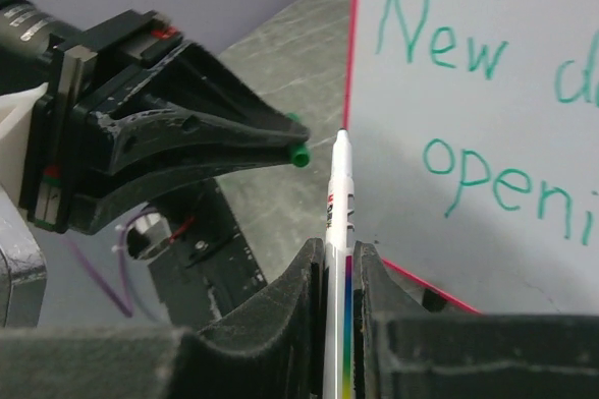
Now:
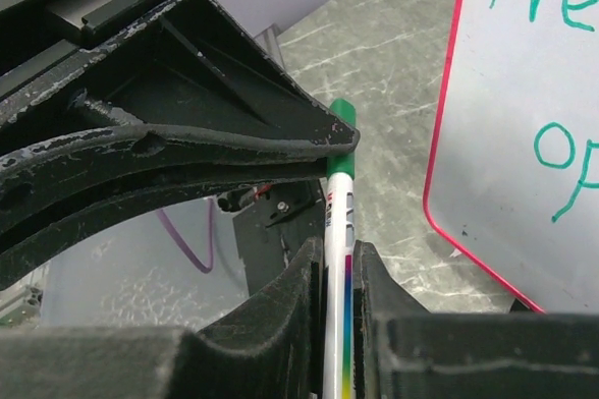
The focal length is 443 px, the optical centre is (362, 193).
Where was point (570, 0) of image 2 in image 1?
[435, 46]
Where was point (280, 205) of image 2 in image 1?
[199, 244]
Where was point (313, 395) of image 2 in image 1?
moved
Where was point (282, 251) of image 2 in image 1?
[207, 288]
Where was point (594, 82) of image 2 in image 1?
[460, 105]
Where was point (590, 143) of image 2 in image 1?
[464, 151]
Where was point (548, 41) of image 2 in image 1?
[423, 76]
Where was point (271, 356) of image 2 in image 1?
on the gripper
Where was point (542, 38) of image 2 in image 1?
[418, 74]
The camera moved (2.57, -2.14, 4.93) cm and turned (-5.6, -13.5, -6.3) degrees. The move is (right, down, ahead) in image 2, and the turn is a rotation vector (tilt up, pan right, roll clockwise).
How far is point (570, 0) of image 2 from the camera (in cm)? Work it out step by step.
Match in image 1: (435, 46)
Lens distortion: small
Without the rotation = (435, 46) rotated by (5.6, 13.5, 6.3) degrees = (575, -1)
Disparity in x = 575 - 570 = 5 px, too small to triangulate
Depth by eye ≈ 24.3 cm
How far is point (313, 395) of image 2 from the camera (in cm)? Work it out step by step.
Match in image 1: it moved, so can't triangulate
Depth by eye ≈ 11.2 cm
